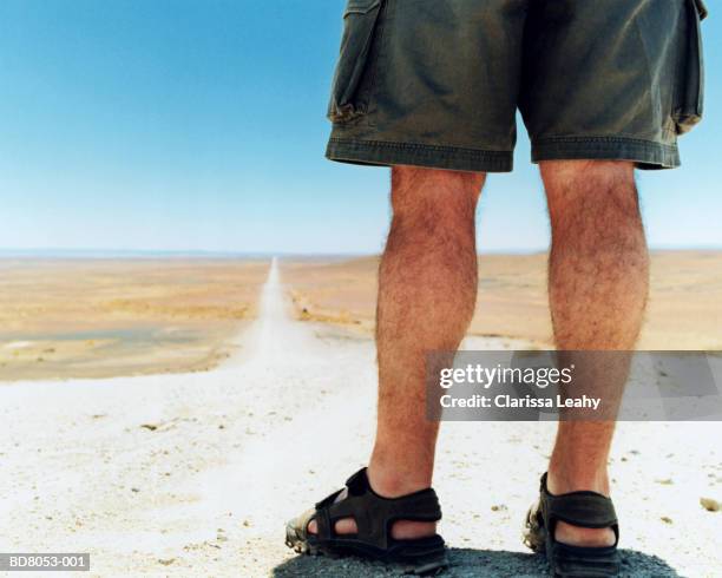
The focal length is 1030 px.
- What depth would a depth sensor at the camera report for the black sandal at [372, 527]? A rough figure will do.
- 4 feet.
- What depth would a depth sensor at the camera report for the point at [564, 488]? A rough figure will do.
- 4 feet.
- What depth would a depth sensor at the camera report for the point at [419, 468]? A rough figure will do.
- 4 feet.
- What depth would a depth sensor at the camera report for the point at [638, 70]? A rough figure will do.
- 4 feet.
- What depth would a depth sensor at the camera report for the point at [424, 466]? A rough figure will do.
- 4 feet.
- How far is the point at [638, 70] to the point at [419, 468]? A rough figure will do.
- Roughly 2 feet.
